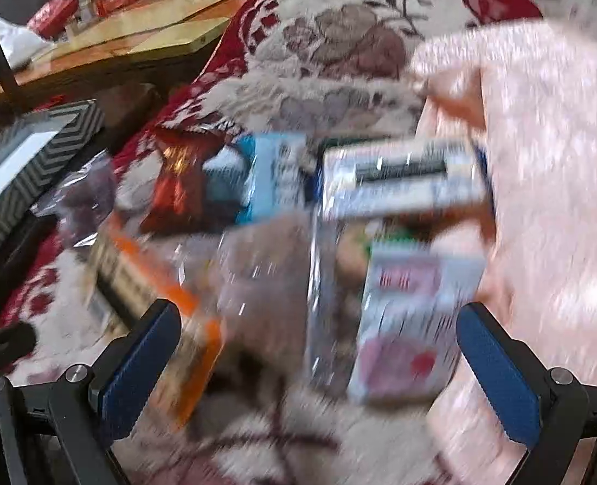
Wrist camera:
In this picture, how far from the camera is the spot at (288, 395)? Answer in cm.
16.0 centimetres
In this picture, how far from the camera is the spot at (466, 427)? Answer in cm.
12.8 centimetres
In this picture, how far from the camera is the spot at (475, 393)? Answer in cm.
13.5 centimetres
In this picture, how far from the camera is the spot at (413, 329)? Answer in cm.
14.1 centimetres
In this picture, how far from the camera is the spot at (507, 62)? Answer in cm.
24.6 centimetres
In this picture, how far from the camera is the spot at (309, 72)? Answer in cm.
41.0 centimetres
